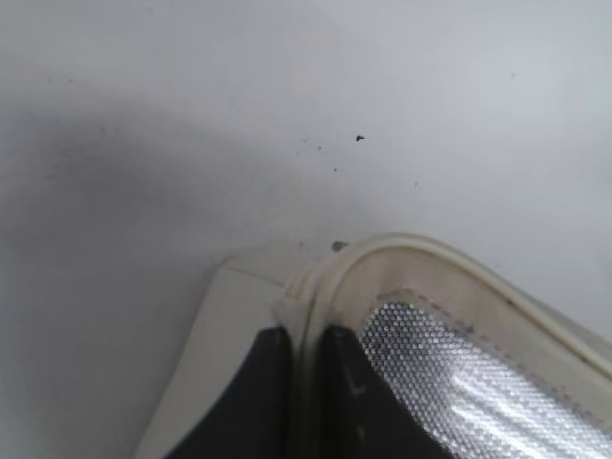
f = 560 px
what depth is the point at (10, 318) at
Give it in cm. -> 25.0 centimeters.
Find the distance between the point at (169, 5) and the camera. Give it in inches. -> 10.5 inches.
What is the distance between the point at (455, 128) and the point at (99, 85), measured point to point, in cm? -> 18.1 centimeters.
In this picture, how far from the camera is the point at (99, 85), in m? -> 0.261 meters.
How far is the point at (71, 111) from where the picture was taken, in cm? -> 25.8 centimeters.
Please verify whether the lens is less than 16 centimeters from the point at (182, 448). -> Yes.
